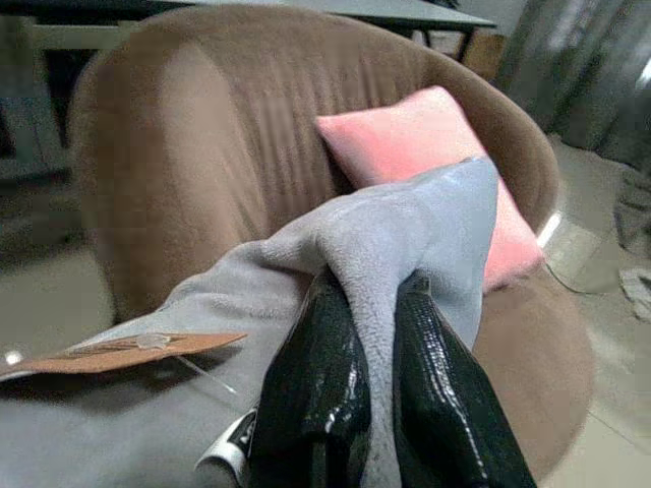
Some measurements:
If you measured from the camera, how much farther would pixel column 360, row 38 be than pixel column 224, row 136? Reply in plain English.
Pixel column 360, row 38 sits deeper in the scene than pixel column 224, row 136, by 24.1 centimetres.
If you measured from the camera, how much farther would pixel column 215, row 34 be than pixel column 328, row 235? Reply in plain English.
Pixel column 215, row 34 sits deeper in the scene than pixel column 328, row 235, by 48.8 centimetres.
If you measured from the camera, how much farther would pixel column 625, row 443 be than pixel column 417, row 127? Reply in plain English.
Pixel column 625, row 443 sits deeper in the scene than pixel column 417, row 127, by 27.6 centimetres.
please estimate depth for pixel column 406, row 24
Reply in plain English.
The range from the camera to pixel column 406, row 24 is 100.6 centimetres.
